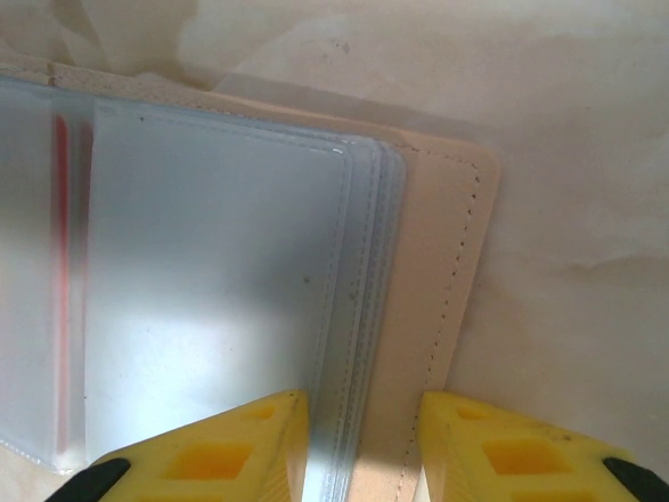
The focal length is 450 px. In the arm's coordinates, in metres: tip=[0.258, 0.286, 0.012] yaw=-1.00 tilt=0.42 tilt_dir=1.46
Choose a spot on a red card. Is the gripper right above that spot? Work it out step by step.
Red card: pixel (62, 243)
Where the gripper would land: (367, 411)
Error right in the image ≈ -0.072 m
Error up in the image ≈ 0.032 m
Image right, in the arm's axes = (cos(yaw), sin(yaw)) = (cos(-1.00), sin(-1.00)) = (0.540, -0.841)
Image up, in the arm's axes = (-sin(yaw), cos(yaw)) = (0.841, 0.540)
Move = error right * image right + error up * image up = -0.072 * (0.540, -0.841) + 0.032 * (0.841, 0.540) = (-0.012, 0.078) m
Target = tip + move = (0.258, 0.286) + (-0.012, 0.078) = (0.246, 0.364) m
Distance to move = sqrt((-0.012)^2 + 0.078^2) = 0.079 m
Lined up (within 0.02 m)? 0.079 >= 0.02, so no
